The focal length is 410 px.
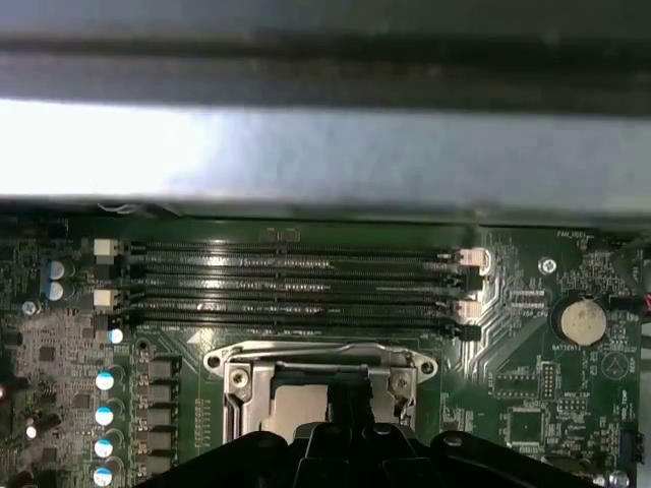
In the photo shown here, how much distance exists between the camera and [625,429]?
17.9cm

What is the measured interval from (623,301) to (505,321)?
0.052 metres

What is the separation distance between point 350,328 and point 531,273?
0.084 meters

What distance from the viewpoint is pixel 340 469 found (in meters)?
0.090

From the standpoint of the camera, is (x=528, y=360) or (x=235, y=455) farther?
(x=528, y=360)

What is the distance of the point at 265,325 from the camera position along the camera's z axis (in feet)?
0.580

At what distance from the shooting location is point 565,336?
17.3cm

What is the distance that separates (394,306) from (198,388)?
0.093 meters

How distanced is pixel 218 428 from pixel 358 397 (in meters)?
0.075

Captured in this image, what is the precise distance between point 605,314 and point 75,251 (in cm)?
23.8

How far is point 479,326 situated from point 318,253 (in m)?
0.078

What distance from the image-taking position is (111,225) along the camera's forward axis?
17.7 cm

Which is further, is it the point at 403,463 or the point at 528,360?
the point at 528,360

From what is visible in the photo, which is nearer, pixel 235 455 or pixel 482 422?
pixel 235 455

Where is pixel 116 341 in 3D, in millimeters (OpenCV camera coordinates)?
(-88, 39, 170)

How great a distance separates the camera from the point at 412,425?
17.3 cm

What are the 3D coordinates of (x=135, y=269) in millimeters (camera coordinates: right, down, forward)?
(-80, 9, 172)

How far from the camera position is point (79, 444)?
0.178 meters

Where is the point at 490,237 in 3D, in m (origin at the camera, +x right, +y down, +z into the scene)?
(0.074, -0.005, 0.178)

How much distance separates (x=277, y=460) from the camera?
10.1 cm

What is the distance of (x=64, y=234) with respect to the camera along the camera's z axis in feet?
0.583
